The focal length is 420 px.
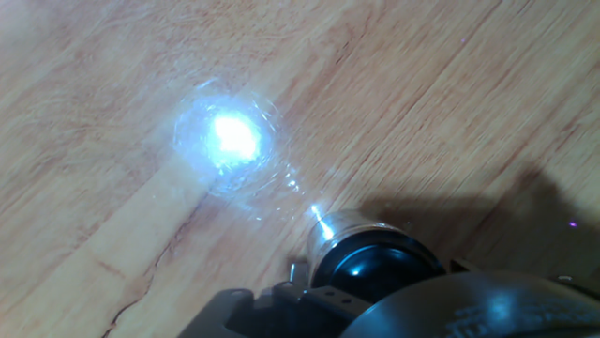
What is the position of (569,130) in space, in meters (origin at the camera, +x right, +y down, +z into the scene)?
(0.192, -0.030, 0.310)

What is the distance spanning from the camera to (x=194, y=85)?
0.301m

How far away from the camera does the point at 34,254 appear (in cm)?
29.7

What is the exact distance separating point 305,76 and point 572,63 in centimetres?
19.5

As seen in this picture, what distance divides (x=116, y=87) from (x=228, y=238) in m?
0.131

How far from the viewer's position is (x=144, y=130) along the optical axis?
0.983ft

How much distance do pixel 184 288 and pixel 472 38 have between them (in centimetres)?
27.3

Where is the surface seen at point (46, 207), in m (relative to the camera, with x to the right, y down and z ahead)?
(-0.181, 0.025, 0.297)

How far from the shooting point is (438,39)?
307mm

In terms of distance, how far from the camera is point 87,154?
298 mm

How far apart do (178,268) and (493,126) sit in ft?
0.812

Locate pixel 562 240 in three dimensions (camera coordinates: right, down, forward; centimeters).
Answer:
(18.7, 5.1, 30.9)

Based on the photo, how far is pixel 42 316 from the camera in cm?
29.6

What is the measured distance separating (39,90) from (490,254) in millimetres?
340

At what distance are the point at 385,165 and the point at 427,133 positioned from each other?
38 mm

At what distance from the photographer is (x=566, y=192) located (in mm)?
310

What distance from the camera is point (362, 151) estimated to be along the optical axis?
12.00 inches

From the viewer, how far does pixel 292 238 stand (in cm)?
30.3
